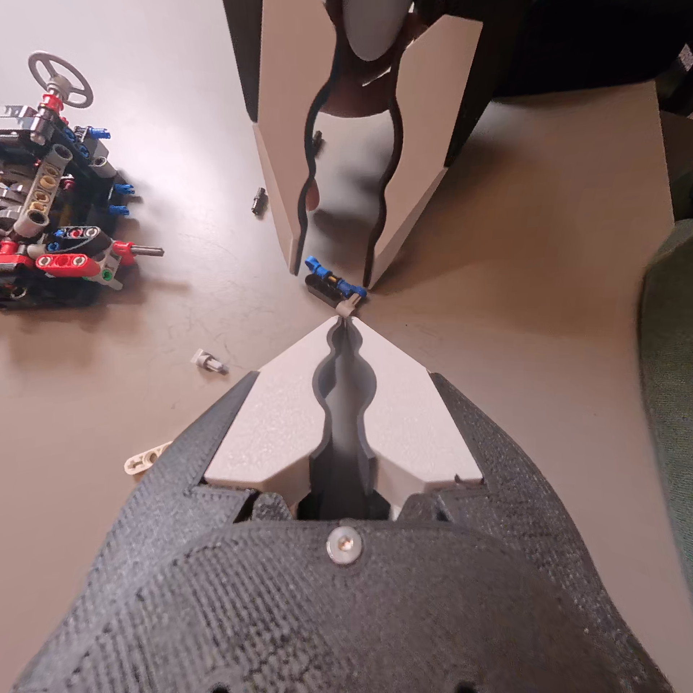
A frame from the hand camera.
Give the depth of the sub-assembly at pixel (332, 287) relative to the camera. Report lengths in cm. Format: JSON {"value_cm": 16}
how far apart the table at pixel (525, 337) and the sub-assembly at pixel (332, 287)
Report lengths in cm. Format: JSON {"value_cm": 11}
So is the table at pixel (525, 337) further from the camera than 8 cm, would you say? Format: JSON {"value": true}
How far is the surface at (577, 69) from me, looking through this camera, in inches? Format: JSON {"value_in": 8}
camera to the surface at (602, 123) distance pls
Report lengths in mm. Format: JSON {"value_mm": 197}
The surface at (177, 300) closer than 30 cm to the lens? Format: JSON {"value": true}
